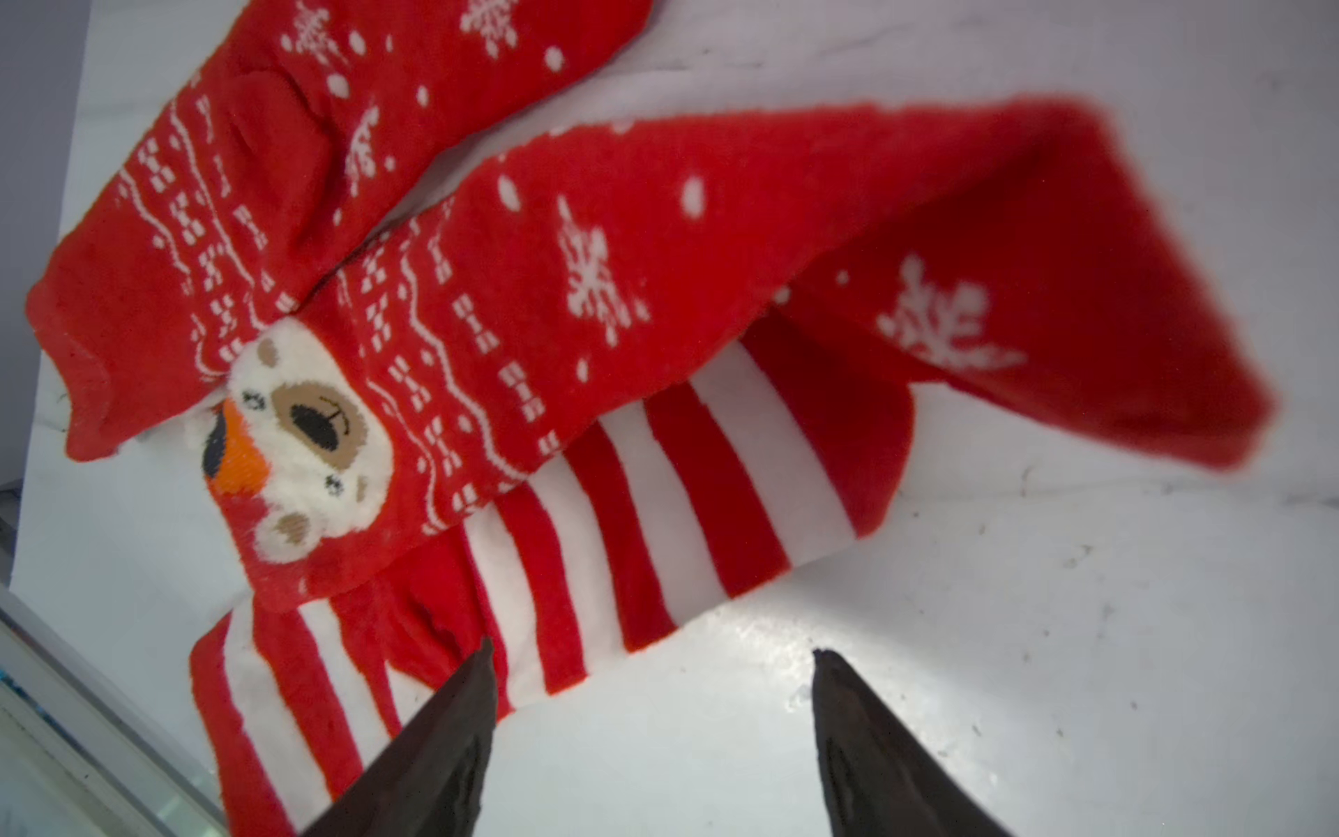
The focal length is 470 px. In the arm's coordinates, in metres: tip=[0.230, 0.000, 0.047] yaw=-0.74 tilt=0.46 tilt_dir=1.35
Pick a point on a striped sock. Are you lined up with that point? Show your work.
Striped sock: at (653, 507)
Going straight down, the gripper lands at: (675, 636)
Error right in the picture ≈ -0.006 m
Error up in the picture ≈ 0.027 m
Picture right, in the arm's axes = (cos(yaw), sin(yaw)) = (cos(-0.74), sin(-0.74)) = (0.738, -0.674)
Picture up, in the arm's axes = (-sin(yaw), cos(yaw)) = (0.674, 0.738)
Move = error right * picture right + error up * picture up = -0.006 * (0.738, -0.674) + 0.027 * (0.674, 0.738) = (0.014, 0.024) m
Target = tip + move = (0.230, 0.000) + (0.014, 0.024) = (0.244, 0.024) m
Length of the move = sqrt(0.014^2 + 0.024^2) = 0.028 m
Lined up (within 0.02 m)? 0.028 >= 0.02, so no
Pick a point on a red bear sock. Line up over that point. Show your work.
Red bear sock: at (580, 291)
Going straight down, the gripper lands at: (675, 636)
Error right in the picture ≈ -0.012 m
Error up in the picture ≈ 0.071 m
Picture right, in the arm's axes = (cos(yaw), sin(yaw)) = (cos(-0.74), sin(-0.74)) = (0.738, -0.674)
Picture up, in the arm's axes = (-sin(yaw), cos(yaw)) = (0.674, 0.738)
Move = error right * picture right + error up * picture up = -0.012 * (0.738, -0.674) + 0.071 * (0.674, 0.738) = (0.039, 0.060) m
Target = tip + move = (0.230, 0.000) + (0.039, 0.060) = (0.269, 0.060) m
Length of the move = sqrt(0.039^2 + 0.060^2) = 0.072 m
Lined up already (within 0.02 m)? 0.072 >= 0.02, so no
